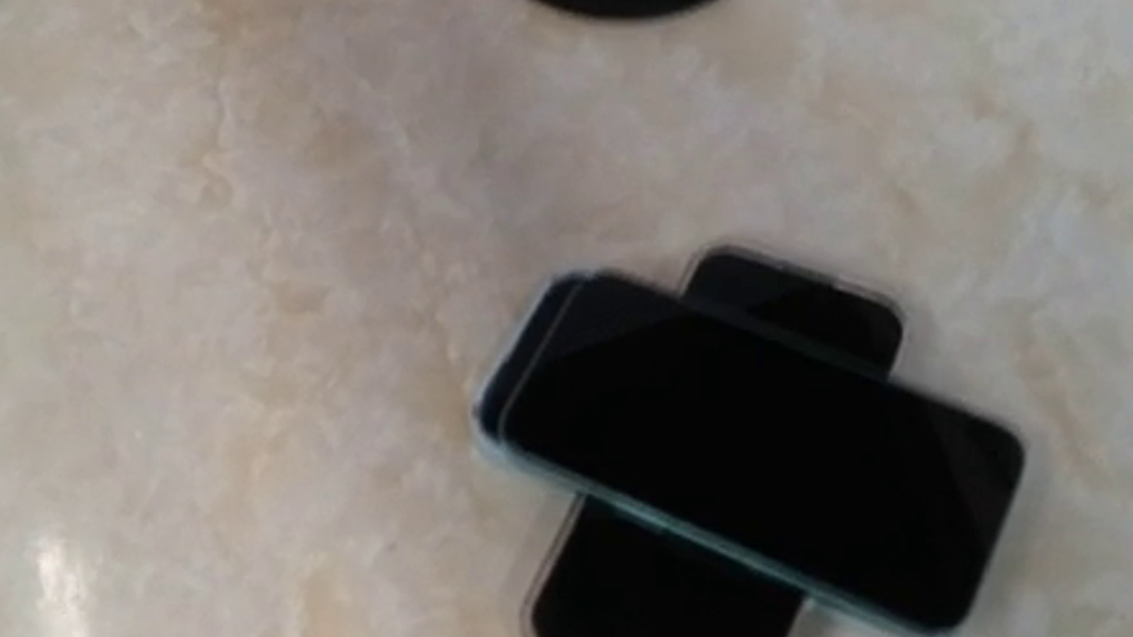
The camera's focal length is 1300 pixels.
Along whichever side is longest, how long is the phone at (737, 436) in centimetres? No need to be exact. 15
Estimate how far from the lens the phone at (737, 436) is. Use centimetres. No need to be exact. 37
